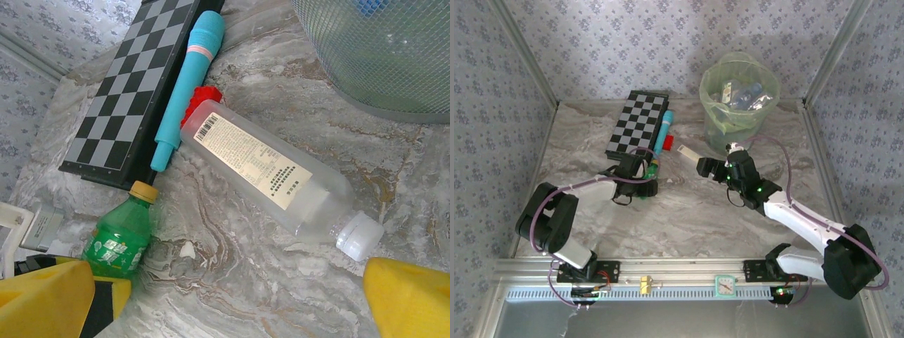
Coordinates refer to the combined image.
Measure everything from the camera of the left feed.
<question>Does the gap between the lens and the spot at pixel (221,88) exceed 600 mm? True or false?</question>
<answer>false</answer>
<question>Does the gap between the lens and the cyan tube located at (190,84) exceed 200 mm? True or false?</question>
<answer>true</answer>
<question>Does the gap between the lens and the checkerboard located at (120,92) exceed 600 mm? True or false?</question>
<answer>false</answer>
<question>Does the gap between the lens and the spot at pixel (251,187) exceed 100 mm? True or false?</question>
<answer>true</answer>
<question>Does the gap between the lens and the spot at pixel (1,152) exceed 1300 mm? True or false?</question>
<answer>false</answer>
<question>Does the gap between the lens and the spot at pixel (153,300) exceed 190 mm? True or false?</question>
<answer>true</answer>
